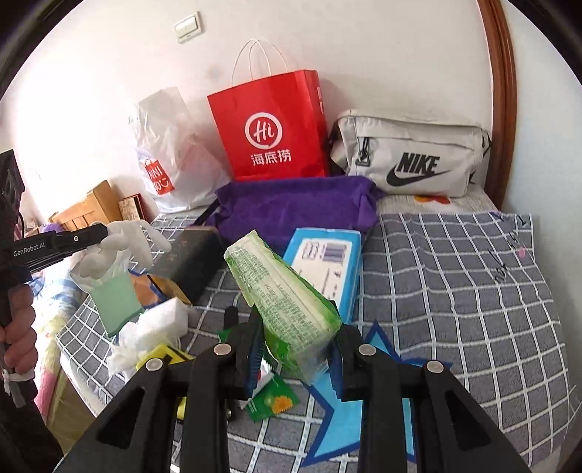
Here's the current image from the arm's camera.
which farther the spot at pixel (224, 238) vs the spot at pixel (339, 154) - the spot at pixel (339, 154)
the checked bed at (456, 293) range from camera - 9.1 in
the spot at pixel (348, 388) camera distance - 2.4 in
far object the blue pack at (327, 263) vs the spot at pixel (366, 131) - the spot at pixel (366, 131)
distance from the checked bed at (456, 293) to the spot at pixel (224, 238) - 14.2 in
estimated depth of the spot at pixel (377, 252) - 12.8 in
